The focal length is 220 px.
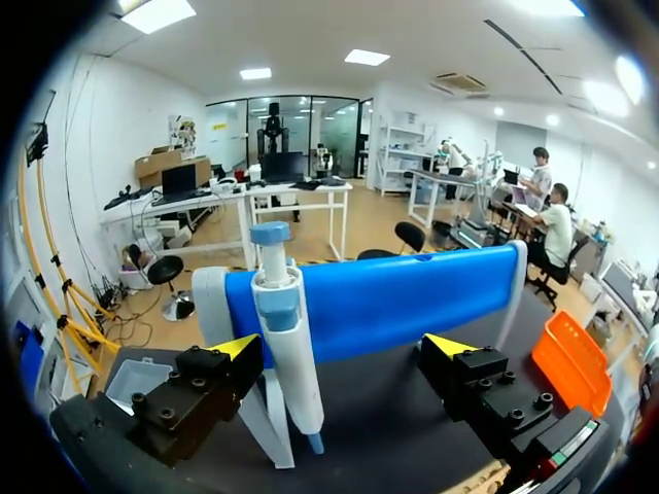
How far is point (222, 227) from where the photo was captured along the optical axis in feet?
8.78

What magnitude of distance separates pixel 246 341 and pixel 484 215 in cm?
299.0

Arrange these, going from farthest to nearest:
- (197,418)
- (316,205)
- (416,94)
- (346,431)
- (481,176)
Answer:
(416,94) → (481,176) → (316,205) → (346,431) → (197,418)

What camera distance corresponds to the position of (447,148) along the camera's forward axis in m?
2.18

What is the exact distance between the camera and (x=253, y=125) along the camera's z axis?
4.38 metres

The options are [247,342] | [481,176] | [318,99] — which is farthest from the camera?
[318,99]

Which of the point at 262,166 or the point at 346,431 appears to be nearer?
the point at 346,431

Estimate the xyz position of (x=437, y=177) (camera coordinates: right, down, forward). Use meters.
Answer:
(1.328, -1.102, 2.659)

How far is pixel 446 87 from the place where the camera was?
9.712ft

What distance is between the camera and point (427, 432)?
232mm

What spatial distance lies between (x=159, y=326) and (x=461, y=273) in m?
1.83

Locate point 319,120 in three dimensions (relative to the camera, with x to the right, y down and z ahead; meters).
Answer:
(-0.525, -3.473, 4.759)

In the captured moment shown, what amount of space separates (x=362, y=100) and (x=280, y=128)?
3.35m

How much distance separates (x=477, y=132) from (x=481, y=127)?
242 millimetres

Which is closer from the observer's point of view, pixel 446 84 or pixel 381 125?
pixel 446 84

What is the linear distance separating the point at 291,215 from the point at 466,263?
10.171 feet

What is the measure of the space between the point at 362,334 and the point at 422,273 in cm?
5.9

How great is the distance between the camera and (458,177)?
2889mm

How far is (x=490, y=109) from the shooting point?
3.28 m

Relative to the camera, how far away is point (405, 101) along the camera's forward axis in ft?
11.85

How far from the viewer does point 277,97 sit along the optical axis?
162.47 inches

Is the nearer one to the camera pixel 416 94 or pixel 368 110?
pixel 416 94

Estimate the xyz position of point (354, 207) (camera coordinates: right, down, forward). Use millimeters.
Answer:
(234, -821, 3511)
